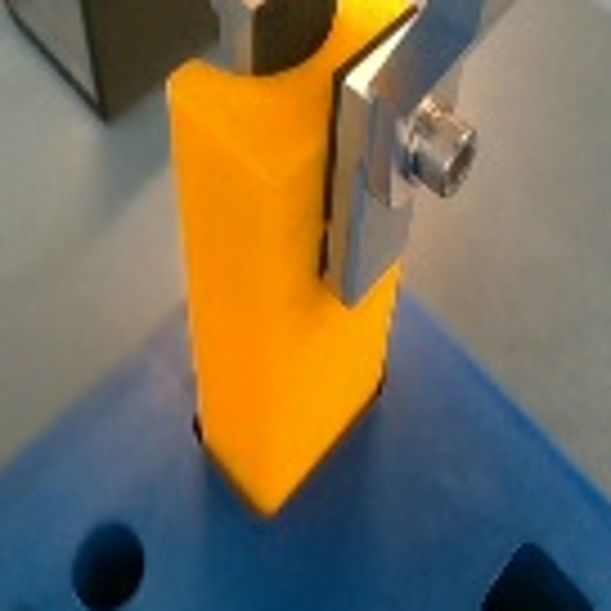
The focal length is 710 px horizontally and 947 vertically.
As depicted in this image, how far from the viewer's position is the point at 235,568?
0.175 meters

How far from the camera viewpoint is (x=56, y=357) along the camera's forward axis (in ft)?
0.845

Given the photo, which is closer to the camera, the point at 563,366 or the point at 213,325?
the point at 213,325

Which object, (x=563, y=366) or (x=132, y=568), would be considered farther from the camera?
(x=563, y=366)

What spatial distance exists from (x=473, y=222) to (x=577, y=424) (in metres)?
0.078

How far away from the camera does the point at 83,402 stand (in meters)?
0.194

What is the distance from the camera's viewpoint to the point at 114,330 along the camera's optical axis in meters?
0.265

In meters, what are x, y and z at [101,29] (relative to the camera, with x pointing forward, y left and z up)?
(0.288, 0.083, 0.084)

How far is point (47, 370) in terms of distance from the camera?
25.5 centimetres

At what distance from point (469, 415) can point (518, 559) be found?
32 mm

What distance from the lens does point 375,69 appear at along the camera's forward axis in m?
0.118

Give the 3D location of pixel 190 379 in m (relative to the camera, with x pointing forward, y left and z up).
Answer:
(0.199, 0.033, -0.016)

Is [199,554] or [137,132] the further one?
[137,132]

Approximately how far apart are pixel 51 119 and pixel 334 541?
0.696ft

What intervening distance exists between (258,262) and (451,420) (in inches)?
3.49

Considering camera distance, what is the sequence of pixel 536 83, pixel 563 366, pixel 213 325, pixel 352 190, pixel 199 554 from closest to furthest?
pixel 352 190 → pixel 213 325 → pixel 199 554 → pixel 563 366 → pixel 536 83

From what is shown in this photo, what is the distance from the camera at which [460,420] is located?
0.199m

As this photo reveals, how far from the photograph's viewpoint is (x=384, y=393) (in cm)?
20.2

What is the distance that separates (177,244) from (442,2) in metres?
0.188

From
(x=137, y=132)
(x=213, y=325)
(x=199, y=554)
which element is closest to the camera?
(x=213, y=325)

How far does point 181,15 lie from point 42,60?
0.072 m

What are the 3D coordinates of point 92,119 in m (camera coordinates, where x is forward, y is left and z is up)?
(0.317, 0.096, 0.063)

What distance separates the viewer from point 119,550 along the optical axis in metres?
0.182
